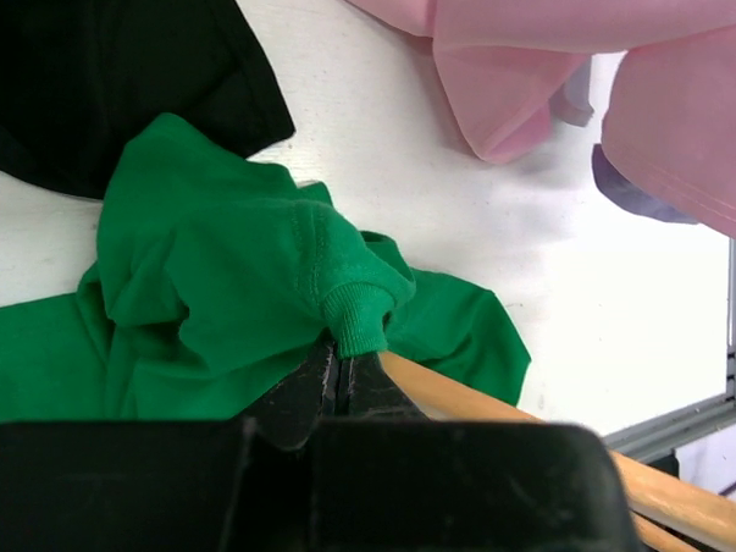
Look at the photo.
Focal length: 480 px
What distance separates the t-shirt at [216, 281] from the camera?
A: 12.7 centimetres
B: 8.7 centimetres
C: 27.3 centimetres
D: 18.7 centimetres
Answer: D
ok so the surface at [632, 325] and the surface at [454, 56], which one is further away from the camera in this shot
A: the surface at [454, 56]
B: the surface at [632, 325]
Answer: B
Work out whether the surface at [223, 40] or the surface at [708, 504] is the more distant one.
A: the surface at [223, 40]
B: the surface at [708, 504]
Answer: A
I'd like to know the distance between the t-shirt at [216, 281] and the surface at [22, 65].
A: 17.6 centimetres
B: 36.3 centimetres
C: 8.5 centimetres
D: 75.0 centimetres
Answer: A
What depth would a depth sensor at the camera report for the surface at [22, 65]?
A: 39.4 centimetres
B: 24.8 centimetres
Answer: B
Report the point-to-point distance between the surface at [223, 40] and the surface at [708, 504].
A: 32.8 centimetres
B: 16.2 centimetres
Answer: A
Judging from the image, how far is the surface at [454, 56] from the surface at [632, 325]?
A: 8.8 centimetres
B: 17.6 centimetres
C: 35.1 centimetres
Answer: C
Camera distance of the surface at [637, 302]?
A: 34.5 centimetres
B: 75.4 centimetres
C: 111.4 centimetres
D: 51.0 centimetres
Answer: D
